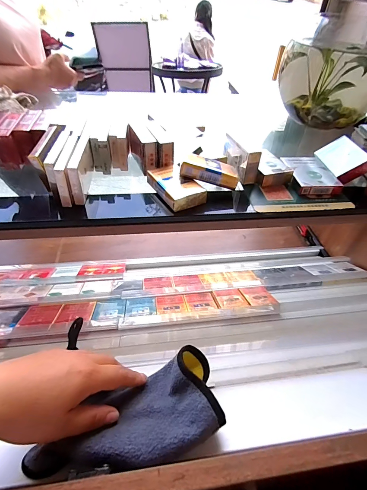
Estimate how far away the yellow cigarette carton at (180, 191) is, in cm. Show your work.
Edges: (156, 168), (195, 207)
Actual size ≈ 7.8 cm
Size in the image = √((195 − 156)² + (207 − 168)²) = 55 px
Focal length ≈ 280 px
Depth = focal length × actual size ÷ size in the image = 280 × 7.8 ÷ 55 = 39.7 cm
